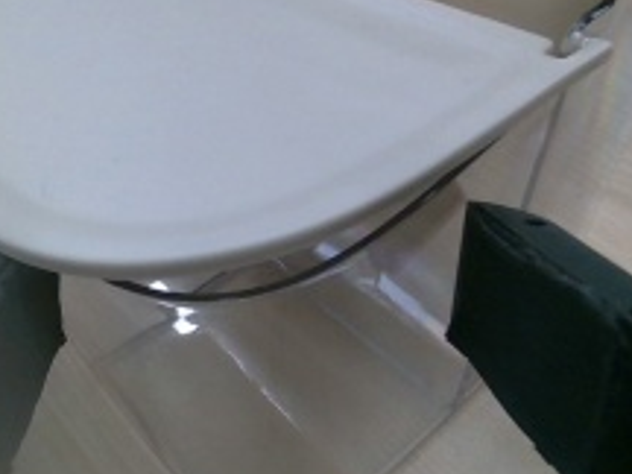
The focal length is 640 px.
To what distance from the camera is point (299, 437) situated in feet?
0.631

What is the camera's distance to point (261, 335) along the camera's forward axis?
0.709ft

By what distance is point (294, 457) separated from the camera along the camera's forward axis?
188 millimetres

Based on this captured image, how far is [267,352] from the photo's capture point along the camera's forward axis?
212mm

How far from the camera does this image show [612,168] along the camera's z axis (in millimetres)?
265

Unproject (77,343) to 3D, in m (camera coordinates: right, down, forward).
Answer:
(-0.083, 0.038, 0.214)

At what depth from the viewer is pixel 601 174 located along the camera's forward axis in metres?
0.259

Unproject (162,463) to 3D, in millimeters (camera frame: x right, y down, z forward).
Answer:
(-46, 67, 187)

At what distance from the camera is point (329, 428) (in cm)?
19.4

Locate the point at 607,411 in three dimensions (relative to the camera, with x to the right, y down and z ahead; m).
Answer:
(0.031, 0.019, 0.078)

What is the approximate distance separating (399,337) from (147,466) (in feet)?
0.290

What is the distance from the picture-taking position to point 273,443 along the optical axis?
0.191 meters

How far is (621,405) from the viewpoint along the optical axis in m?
0.077
